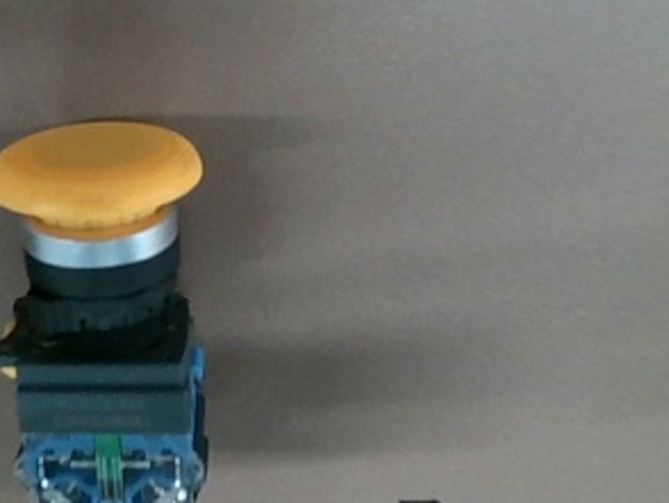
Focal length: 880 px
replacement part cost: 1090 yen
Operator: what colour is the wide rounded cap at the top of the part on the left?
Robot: yellow-orange
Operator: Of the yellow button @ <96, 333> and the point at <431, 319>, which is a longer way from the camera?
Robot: The point at <431, 319>.
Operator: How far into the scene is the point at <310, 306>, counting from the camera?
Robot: 197 millimetres.
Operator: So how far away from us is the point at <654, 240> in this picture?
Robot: 201 millimetres.
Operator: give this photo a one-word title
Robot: button
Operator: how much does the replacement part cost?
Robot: the replacement part costs 1090 yen.
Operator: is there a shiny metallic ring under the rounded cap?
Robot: yes, there's a shiny metallic ring just below the cap.
